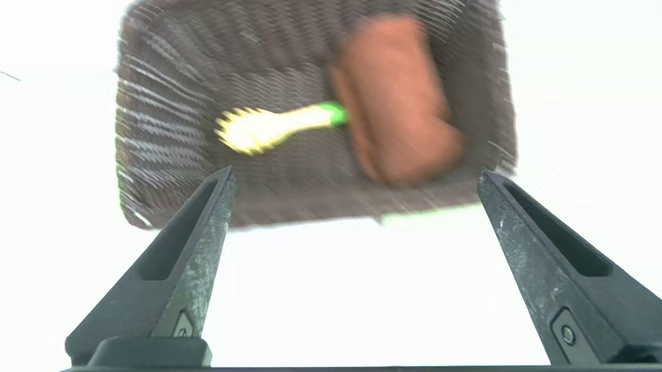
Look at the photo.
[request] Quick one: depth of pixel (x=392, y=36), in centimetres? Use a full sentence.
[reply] Pixel (x=392, y=36) is at a depth of 25.9 centimetres.
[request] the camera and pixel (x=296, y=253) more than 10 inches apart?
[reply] yes
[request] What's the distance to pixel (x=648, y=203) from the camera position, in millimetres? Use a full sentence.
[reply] The distance from the camera to pixel (x=648, y=203) is 297 millimetres.
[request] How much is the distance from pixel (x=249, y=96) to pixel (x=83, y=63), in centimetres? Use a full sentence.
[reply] The distance separating pixel (x=249, y=96) and pixel (x=83, y=63) is roughly 22.7 centimetres.
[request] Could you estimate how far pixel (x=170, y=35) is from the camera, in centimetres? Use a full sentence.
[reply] Seen from the camera, pixel (x=170, y=35) lies at a depth of 29.7 centimetres.
